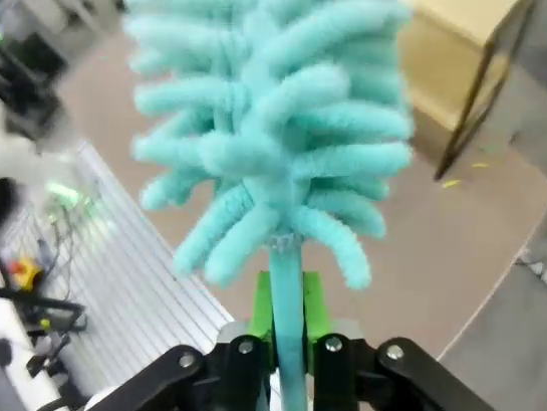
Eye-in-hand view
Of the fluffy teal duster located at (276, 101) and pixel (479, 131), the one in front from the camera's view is the fluffy teal duster located at (276, 101).
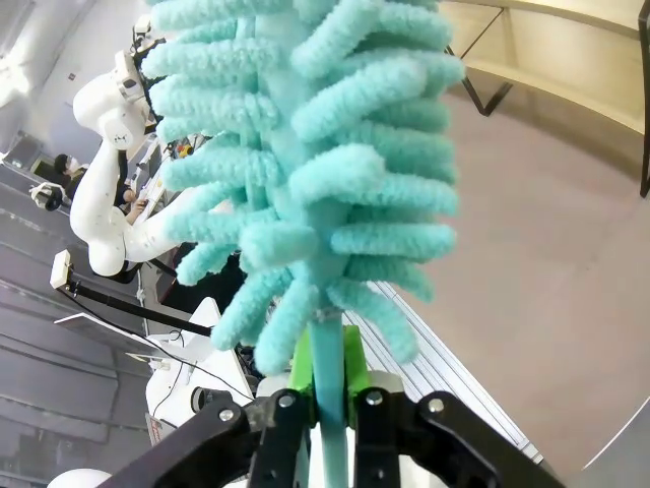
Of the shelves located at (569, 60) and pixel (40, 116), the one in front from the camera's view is the shelves located at (569, 60).
